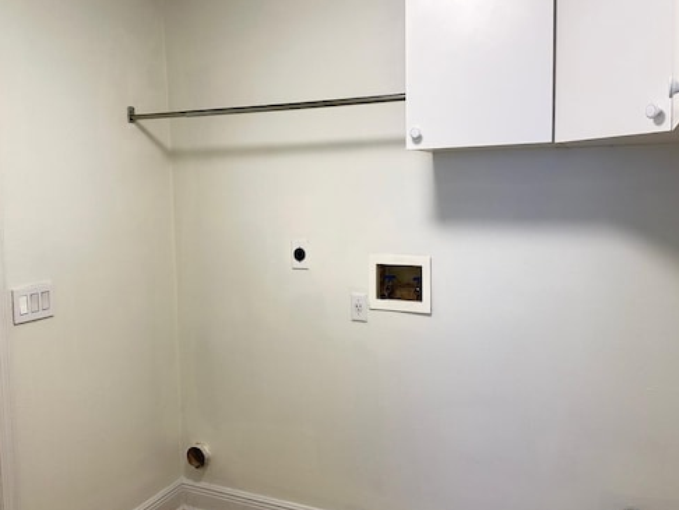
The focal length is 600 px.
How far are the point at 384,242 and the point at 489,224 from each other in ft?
1.33

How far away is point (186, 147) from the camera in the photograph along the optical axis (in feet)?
8.67

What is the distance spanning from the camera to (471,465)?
2260 mm

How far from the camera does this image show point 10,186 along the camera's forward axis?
1.99 meters

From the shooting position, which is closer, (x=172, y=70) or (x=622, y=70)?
(x=622, y=70)

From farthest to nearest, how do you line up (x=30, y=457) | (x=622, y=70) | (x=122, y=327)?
(x=122, y=327) → (x=30, y=457) → (x=622, y=70)

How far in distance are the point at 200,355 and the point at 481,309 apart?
1301 millimetres

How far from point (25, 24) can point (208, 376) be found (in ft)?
5.22

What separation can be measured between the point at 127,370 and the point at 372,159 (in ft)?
4.42

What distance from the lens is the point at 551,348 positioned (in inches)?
82.4

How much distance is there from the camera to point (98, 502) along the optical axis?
238 cm

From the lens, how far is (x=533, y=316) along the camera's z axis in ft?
6.92

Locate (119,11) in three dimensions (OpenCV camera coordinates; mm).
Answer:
(-891, -984, 2378)

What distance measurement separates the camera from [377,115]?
228 cm

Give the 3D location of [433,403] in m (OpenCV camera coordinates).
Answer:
(0.36, 0.57, 2.29)

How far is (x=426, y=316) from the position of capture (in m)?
2.27

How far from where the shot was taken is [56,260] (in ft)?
7.11

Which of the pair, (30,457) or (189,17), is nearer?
(30,457)

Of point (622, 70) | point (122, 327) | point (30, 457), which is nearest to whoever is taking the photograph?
point (622, 70)

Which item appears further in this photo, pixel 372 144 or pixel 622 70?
pixel 372 144

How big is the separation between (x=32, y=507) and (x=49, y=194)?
111cm

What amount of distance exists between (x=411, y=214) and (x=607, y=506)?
1.22 metres

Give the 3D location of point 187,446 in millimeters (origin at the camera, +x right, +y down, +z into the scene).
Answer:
(-713, 899, 2815)
